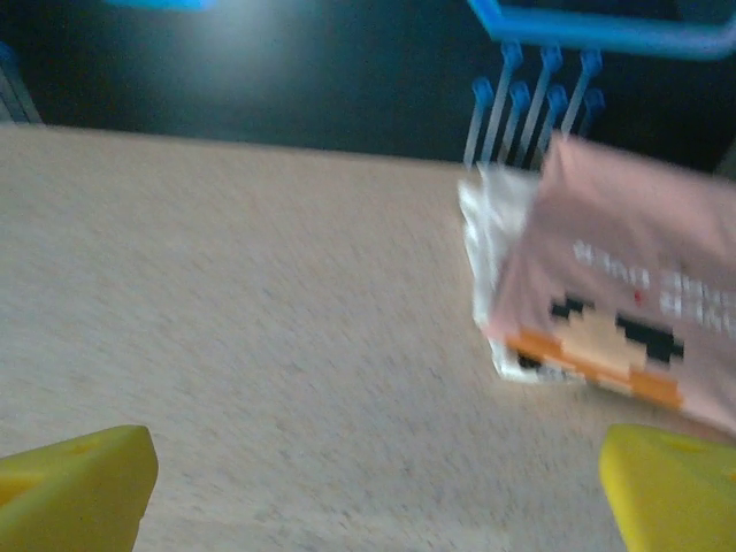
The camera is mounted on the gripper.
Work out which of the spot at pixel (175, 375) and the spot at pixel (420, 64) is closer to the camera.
the spot at pixel (175, 375)
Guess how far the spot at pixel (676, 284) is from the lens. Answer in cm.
~30.9 cm
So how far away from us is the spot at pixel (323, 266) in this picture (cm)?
~38.4 cm
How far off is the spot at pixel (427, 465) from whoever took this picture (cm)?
~27.0 cm
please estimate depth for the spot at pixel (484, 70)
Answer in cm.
~43.1 cm
